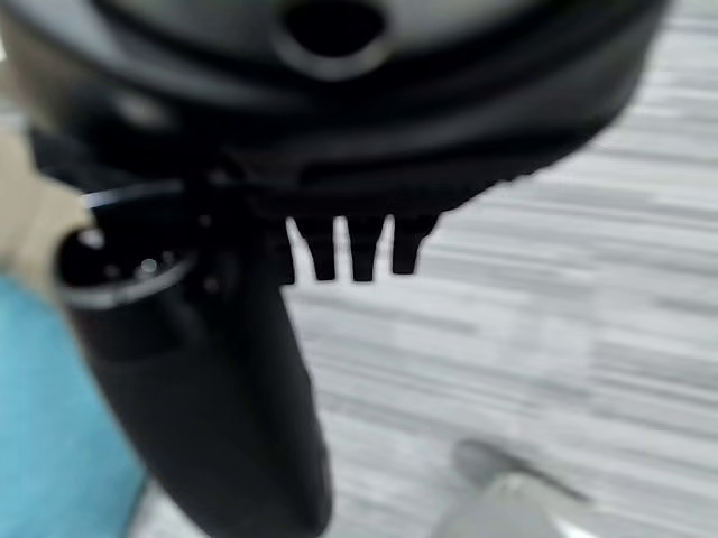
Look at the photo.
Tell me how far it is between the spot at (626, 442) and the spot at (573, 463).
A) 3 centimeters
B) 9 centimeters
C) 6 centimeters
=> B
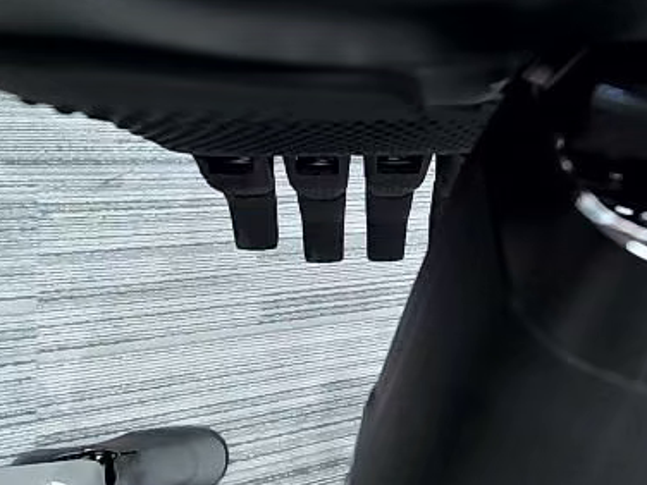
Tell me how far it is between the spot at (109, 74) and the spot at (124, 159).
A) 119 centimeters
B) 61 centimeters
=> B
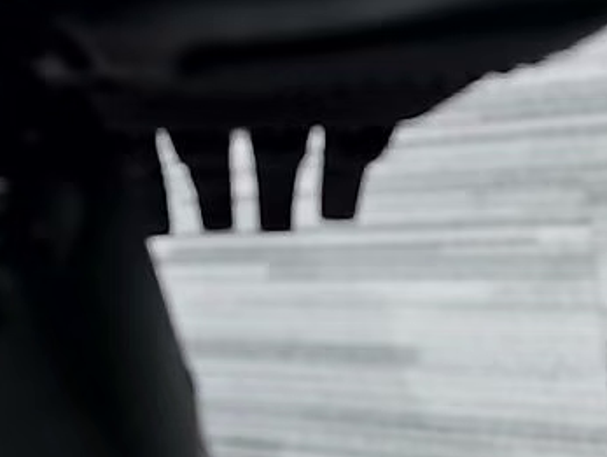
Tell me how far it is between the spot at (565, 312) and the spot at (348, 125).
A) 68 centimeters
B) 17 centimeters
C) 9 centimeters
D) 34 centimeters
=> A
